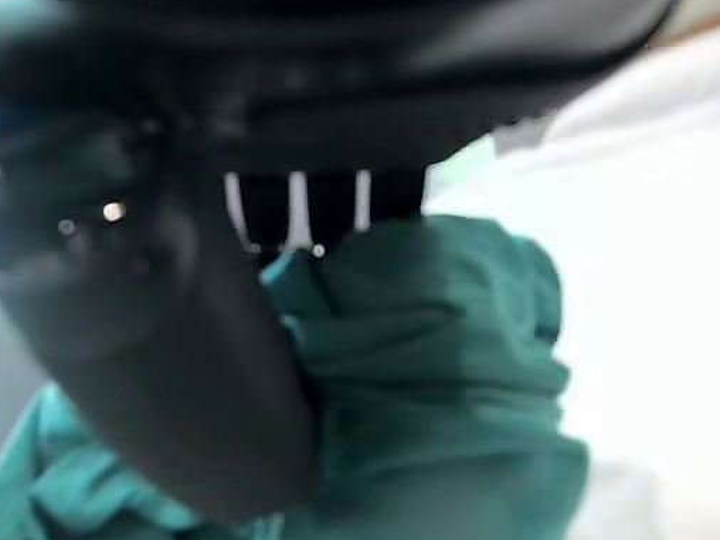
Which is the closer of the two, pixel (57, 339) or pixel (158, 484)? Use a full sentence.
Comparing pixel (57, 339) with pixel (158, 484), the nearer to the camera is pixel (57, 339).
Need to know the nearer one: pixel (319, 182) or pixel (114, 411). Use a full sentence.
Between pixel (319, 182) and pixel (114, 411), the one more in the foreground is pixel (114, 411).
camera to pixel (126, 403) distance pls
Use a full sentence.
From the viewpoint of this photo, pixel (126, 403) is 7 centimetres away.
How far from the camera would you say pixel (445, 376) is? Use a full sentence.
As far as I can tell, pixel (445, 376) is 9 centimetres from the camera.
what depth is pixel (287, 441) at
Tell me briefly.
The camera sees pixel (287, 441) at a depth of 8 centimetres.
